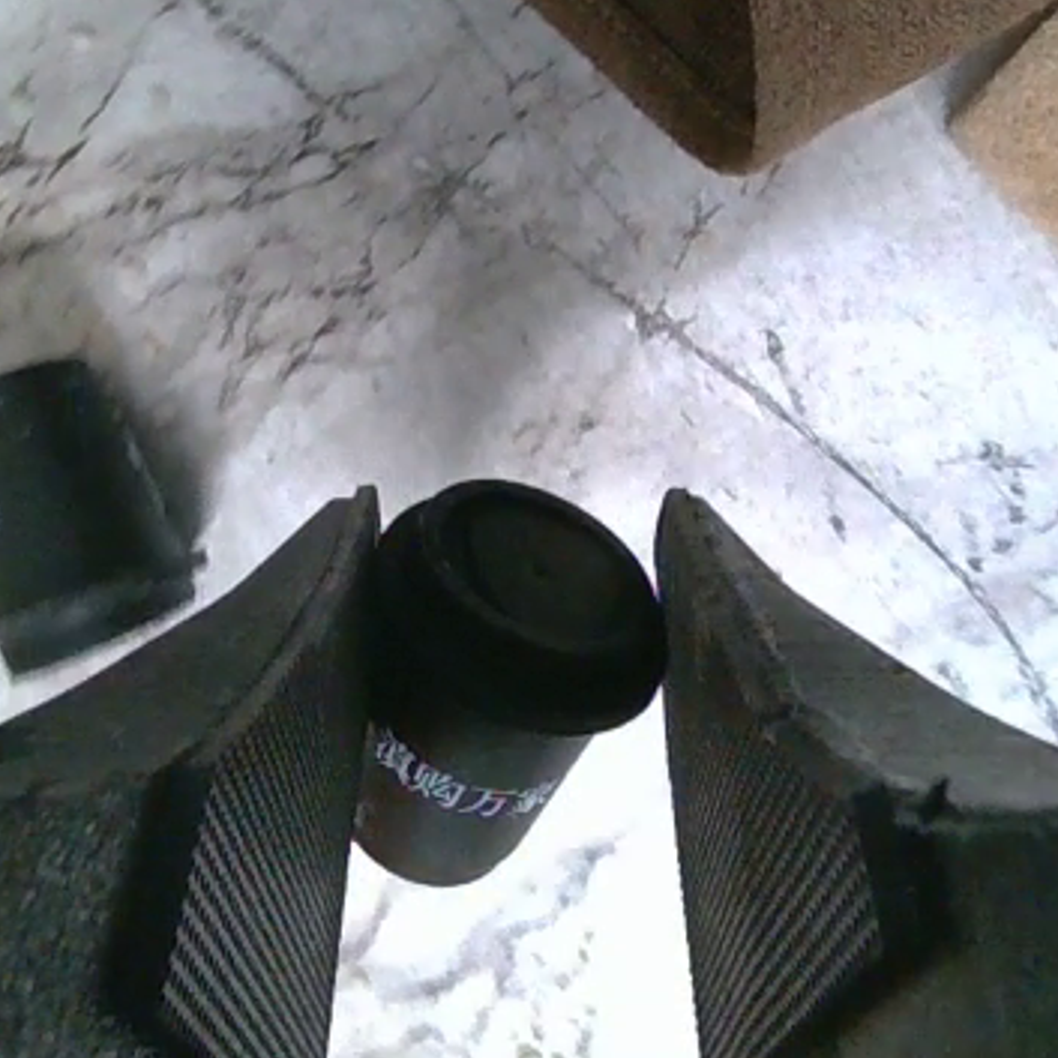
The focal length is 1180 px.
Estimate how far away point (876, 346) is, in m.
0.177
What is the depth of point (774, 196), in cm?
17.5
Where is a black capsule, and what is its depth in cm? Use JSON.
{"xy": [508, 621], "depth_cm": 12.8}
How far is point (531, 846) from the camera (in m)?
0.204
